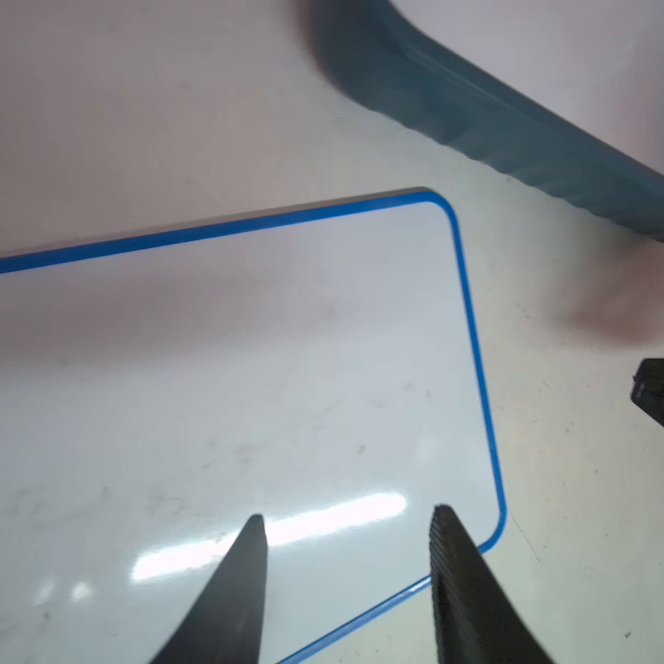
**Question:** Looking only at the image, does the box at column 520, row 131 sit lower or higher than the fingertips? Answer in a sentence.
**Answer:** In the image, the box at column 520, row 131 appears higher than the fingertips.

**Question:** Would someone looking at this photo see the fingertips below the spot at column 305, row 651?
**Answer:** No.

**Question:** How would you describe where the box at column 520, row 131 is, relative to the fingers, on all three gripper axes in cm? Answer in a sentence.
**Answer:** Seen from the gripper's frame, the fingertips reach the box at column 520, row 131 by moving 8.9 cm right, 8.6 cm up and 13.6 cm forward.

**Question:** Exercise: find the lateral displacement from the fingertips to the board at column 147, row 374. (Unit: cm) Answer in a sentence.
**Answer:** The sideways correction needed to align the end effector with the board at column 147, row 374 is 8.5 cm left.

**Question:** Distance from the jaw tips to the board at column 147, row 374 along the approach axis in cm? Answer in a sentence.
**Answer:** Moving straight along its axis, the tool tip reaches the level of the board at column 147, row 374 after 7.8 cm.

